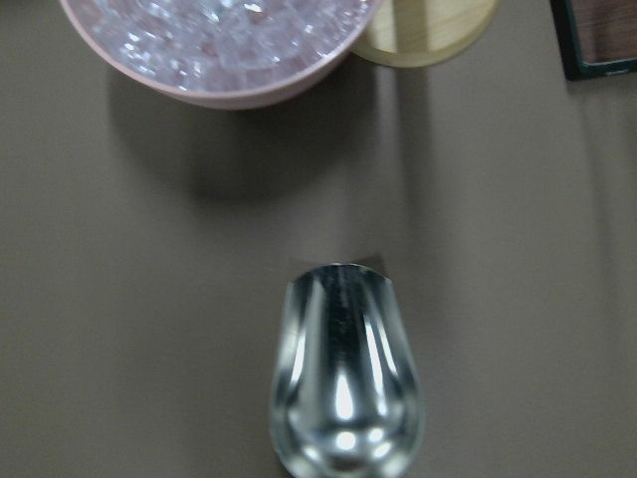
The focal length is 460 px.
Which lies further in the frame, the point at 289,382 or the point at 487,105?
the point at 487,105

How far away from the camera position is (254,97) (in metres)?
0.260

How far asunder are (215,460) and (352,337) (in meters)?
0.137

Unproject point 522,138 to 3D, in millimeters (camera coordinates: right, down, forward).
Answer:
(154, -75, 351)

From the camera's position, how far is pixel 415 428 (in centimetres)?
31.1

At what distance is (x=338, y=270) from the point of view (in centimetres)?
33.3

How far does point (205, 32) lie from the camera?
0.899ft

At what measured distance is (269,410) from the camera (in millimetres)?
335

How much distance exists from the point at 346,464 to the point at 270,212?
0.181m

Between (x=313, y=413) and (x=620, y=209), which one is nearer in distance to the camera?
(x=313, y=413)

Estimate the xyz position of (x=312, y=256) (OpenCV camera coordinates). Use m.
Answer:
(-0.006, 0.014, 0.344)

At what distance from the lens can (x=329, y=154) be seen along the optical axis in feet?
1.148

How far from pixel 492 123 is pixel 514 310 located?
14.2 cm

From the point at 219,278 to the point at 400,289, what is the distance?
0.443 ft

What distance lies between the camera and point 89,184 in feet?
1.142

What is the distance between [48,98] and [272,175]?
0.184m

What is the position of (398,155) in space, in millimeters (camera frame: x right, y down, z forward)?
(60, -62, 350)

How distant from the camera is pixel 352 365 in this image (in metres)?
0.307

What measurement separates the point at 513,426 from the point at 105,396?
0.299 meters

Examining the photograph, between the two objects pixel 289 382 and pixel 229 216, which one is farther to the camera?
pixel 229 216

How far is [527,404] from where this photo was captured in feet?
1.103
